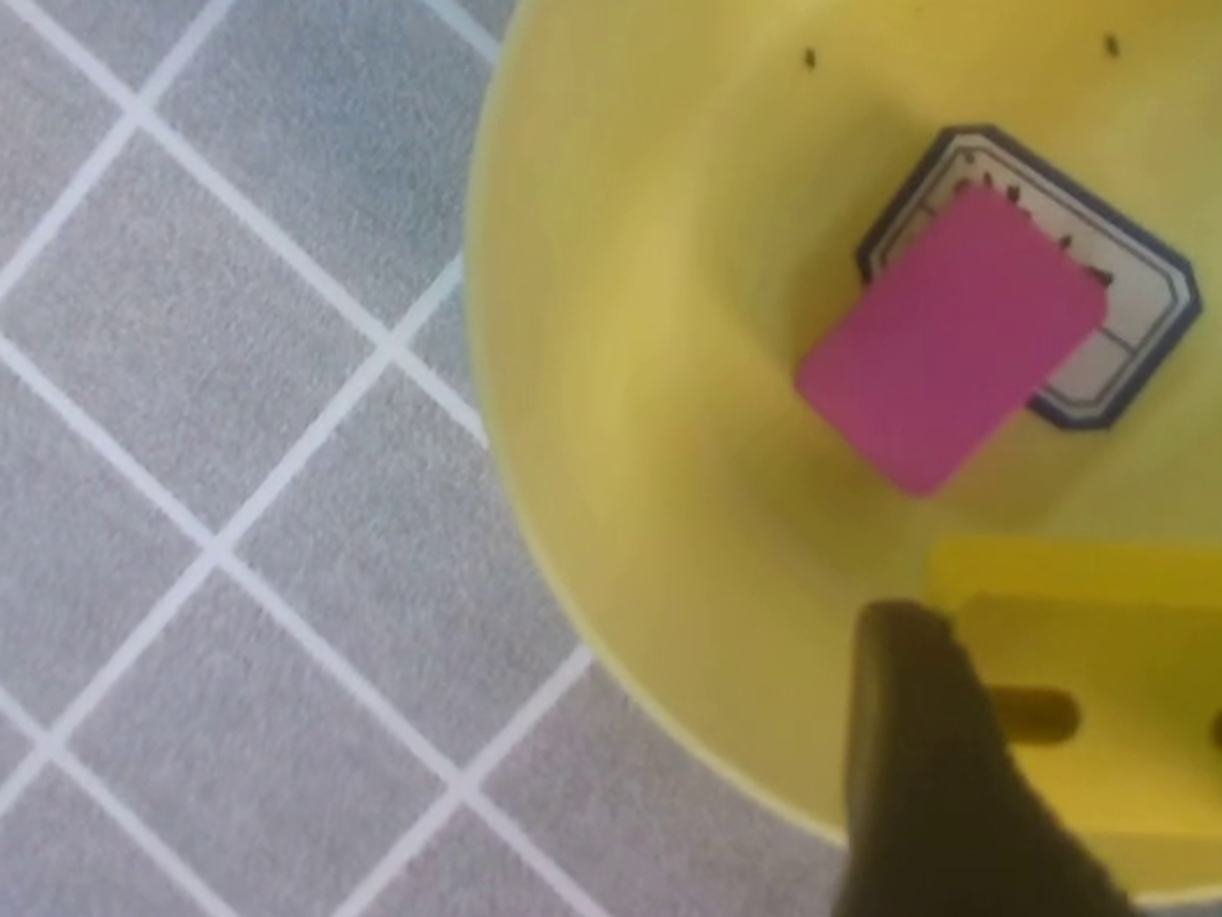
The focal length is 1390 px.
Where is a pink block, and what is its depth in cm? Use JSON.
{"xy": [952, 341], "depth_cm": 16.5}
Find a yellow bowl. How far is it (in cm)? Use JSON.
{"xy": [628, 288], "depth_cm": 17.1}
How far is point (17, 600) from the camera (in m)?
0.20
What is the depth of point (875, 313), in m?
0.17
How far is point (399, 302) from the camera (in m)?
0.19
